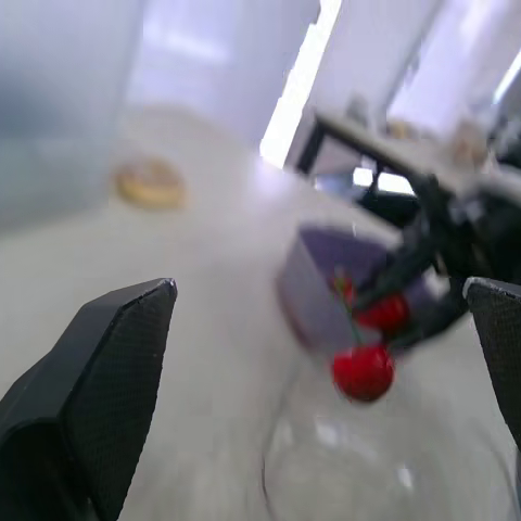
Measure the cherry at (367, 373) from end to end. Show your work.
Real span ~ 3.0 cm
Edge pixels: (337, 385), (391, 364)
Span in the image = sqrt((391 - 337)**2 + (385 - 364)**2) = 58 px
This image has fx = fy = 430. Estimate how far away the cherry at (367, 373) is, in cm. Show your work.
Depth = focal length * real span / span in the image = 430 * 3.0 / 58 = 22.2 cm
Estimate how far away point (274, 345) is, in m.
0.392
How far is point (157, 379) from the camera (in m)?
0.087
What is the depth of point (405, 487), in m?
0.321
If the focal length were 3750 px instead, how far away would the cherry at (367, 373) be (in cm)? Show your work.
Depth = focal length * real span / span in the image = 3750 * 3.0 / 58 = 194.0 cm
